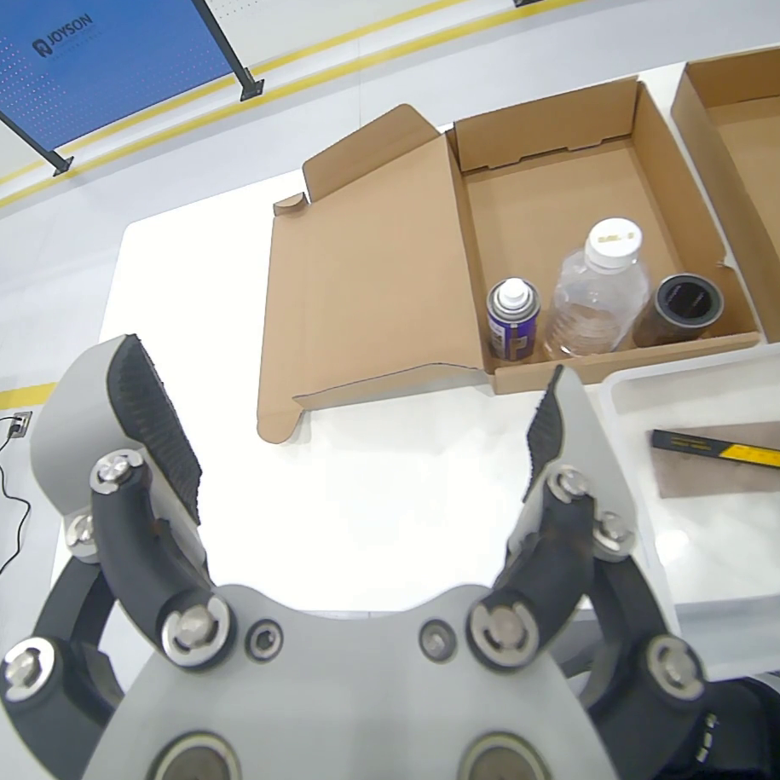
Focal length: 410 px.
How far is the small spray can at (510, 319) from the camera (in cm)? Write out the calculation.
Actual size ≈ 4.0 cm
Edges: (488, 319), (536, 319)
Apparent size = 536 - 488 = 48 px
Depth = focal length × actual size / apparent size = 410 × 4.0 / 48 = 34.2 cm
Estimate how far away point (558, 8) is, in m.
1.792
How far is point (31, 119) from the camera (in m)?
2.366
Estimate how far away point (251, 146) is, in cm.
204.6
